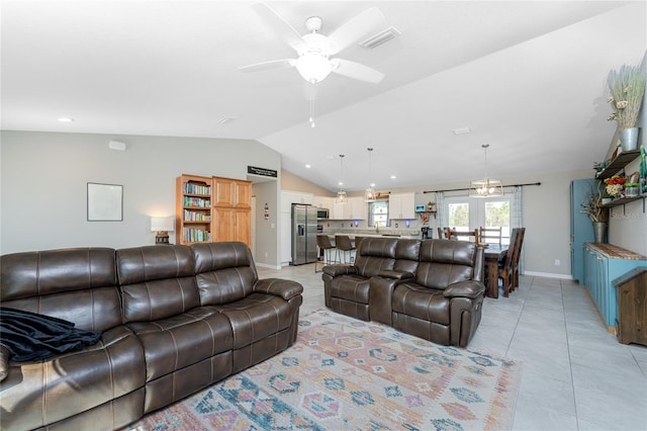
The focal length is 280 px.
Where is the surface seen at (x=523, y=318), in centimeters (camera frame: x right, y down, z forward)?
(260, 134, 360)

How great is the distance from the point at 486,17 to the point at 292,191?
647 centimetres

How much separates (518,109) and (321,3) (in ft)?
11.9

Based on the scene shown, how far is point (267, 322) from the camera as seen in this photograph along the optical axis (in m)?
2.45

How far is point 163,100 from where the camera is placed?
3.43 metres

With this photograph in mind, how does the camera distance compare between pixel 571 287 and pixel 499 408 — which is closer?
pixel 499 408

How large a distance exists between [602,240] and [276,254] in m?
6.72

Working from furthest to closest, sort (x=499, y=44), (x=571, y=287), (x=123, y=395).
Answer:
(x=571, y=287), (x=499, y=44), (x=123, y=395)

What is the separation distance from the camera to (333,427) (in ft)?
5.66

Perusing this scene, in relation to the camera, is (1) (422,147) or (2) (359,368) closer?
(2) (359,368)

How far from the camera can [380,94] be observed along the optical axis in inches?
166

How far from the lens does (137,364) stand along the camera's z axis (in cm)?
170

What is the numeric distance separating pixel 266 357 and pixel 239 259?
1076mm

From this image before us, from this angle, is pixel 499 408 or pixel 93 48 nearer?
pixel 499 408

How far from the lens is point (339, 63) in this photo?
2.15 m

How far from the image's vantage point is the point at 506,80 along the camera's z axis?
352 cm

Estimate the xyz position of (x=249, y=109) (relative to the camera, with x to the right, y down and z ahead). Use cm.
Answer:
(-114, -162, 422)

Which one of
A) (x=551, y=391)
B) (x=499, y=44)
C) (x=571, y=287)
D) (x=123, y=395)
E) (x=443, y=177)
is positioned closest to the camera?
(x=123, y=395)

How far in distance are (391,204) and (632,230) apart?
213 inches

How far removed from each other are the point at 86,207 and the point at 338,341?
4.43m

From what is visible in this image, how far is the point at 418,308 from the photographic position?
300 centimetres

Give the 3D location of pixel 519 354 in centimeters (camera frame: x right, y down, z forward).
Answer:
(187, 133, 263)

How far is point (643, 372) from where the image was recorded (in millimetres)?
2270
